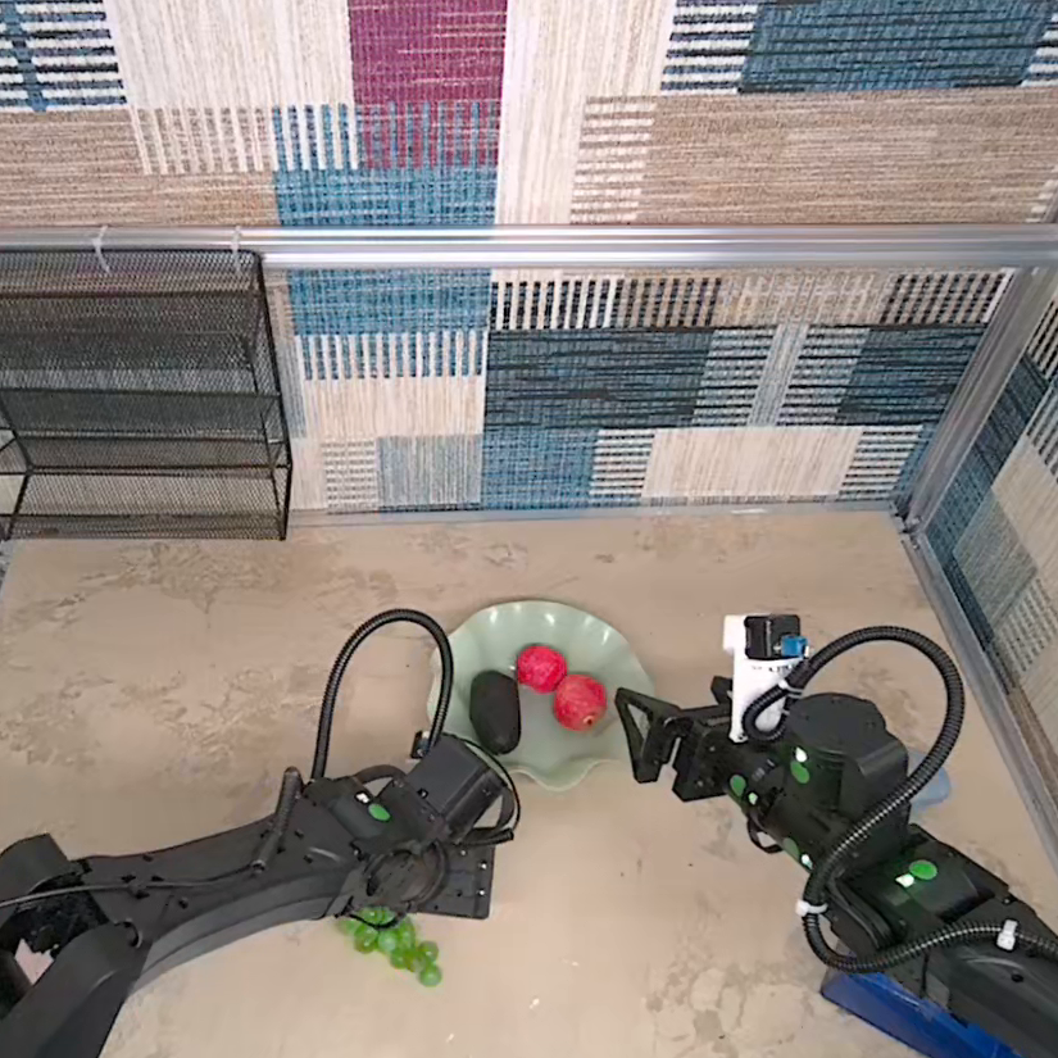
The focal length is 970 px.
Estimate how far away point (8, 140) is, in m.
0.891
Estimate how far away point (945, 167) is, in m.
0.934
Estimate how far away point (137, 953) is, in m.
0.471
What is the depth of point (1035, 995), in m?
0.513
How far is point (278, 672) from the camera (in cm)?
108.9
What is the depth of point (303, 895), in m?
0.581
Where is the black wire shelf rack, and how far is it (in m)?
(83, 394), 1.124 m
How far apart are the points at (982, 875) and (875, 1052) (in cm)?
33.1
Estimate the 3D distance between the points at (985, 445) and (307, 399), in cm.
79.4
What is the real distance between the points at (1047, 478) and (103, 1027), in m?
1.041
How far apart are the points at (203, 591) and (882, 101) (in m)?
0.855
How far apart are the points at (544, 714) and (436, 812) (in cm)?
37.8
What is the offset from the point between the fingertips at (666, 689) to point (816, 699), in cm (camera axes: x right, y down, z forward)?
5.1, -0.8, -17.9
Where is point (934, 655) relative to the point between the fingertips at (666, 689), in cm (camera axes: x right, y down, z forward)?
12.3, -3.6, -18.5
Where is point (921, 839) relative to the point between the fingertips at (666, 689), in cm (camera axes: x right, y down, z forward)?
11.7, 8.2, -18.1
